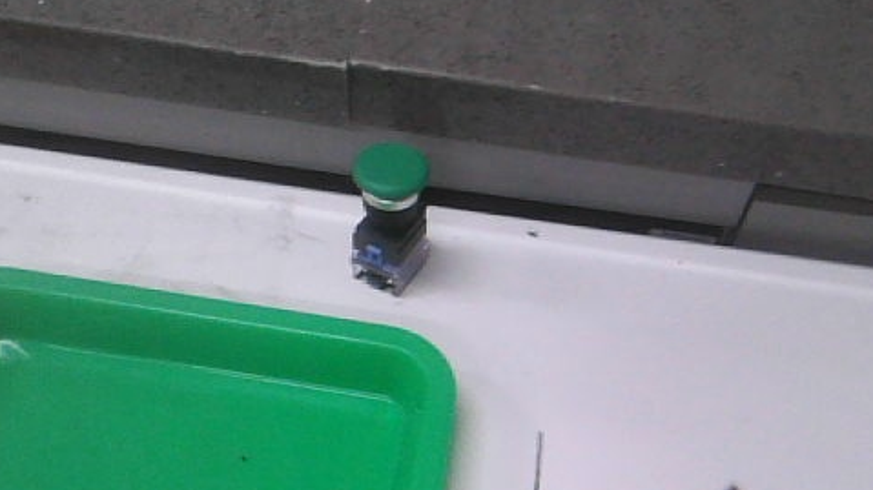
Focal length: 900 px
the green cap real width - 3.8 centimeters
